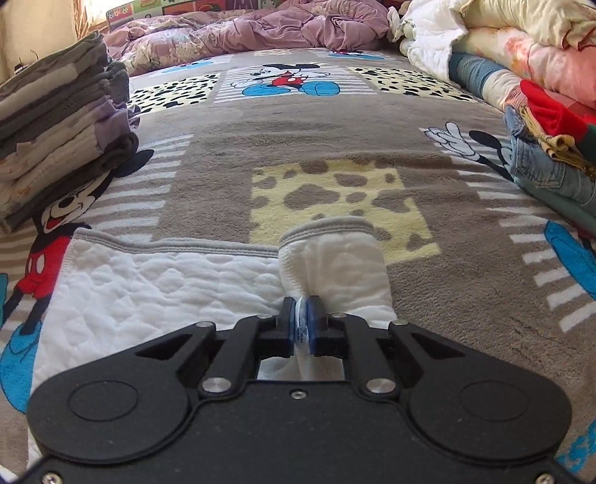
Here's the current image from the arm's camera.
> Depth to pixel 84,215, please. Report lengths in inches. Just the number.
8.7
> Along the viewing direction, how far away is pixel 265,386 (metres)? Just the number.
0.061
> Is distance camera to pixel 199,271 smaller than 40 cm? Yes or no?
Yes.
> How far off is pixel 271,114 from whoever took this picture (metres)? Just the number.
0.360
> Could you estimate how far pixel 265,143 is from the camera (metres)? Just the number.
0.296
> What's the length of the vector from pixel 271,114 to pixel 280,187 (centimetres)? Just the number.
17.8
